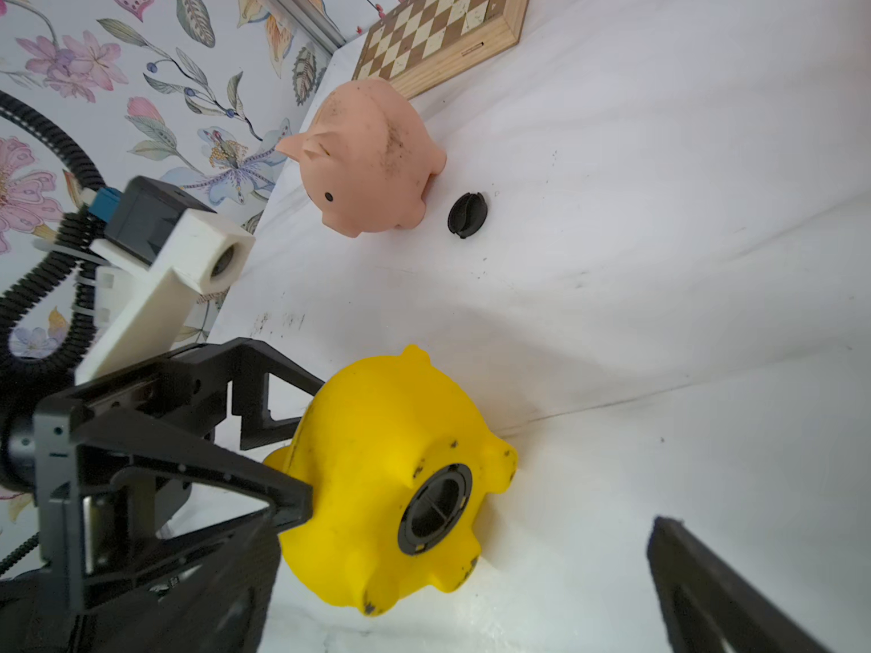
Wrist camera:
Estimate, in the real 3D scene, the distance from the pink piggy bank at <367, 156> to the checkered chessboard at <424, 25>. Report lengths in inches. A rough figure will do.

8 in

